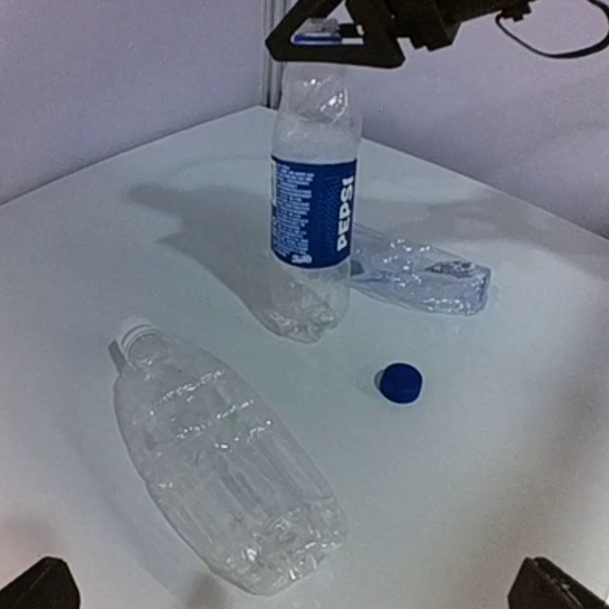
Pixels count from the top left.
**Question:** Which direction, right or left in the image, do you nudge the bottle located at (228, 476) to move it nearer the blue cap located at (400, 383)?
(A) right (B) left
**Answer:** A

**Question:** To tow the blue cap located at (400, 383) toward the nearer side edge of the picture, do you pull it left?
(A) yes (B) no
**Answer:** B

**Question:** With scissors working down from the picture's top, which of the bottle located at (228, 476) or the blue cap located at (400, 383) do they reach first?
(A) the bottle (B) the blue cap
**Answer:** B

